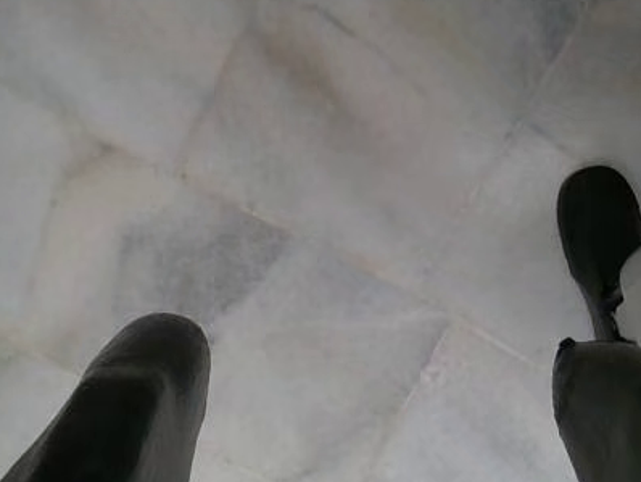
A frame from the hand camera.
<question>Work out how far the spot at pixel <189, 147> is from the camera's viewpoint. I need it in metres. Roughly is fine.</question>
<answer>0.68 metres.</answer>
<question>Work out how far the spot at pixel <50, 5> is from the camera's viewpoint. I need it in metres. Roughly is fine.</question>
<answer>0.72 metres.</answer>
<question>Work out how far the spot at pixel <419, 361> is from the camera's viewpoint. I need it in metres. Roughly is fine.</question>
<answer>0.65 metres.</answer>
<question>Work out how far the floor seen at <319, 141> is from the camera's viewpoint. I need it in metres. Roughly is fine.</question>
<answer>0.66 metres.</answer>
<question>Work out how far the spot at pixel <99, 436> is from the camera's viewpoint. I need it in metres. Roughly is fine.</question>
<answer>0.06 metres.</answer>
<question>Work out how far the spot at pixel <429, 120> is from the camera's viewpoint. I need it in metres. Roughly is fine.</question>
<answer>0.63 metres.</answer>
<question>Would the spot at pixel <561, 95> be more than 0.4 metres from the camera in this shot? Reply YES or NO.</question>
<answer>YES.</answer>
